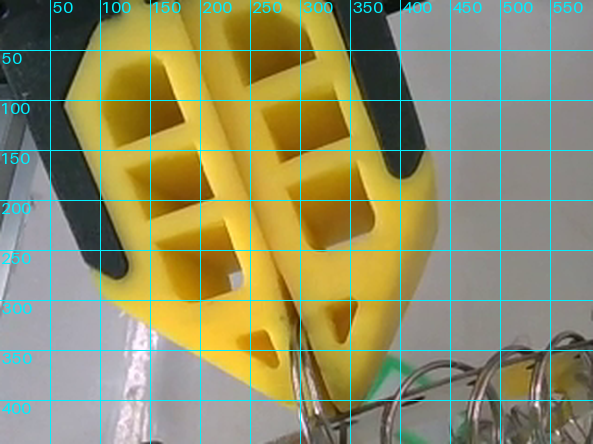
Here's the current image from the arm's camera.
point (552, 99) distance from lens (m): 0.297
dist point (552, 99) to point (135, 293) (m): 0.238
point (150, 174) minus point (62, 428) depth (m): -0.163
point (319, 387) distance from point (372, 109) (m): 0.040
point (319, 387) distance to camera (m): 0.106
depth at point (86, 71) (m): 0.104
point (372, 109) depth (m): 0.101
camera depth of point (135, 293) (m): 0.106
